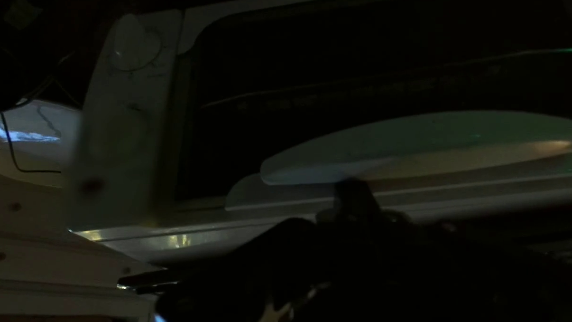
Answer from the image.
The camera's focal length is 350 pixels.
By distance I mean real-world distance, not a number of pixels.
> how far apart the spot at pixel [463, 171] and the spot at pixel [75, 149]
I get 22.7 cm.
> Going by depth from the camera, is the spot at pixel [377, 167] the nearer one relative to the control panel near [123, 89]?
yep
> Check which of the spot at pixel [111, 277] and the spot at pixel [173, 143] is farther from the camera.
The spot at pixel [111, 277] is more distant.
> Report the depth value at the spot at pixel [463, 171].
Roughly 16.3 cm.
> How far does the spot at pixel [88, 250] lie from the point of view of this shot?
It's roughly 143.1 cm from the lens.
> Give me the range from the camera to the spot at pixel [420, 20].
Estimated at 24.6 cm.
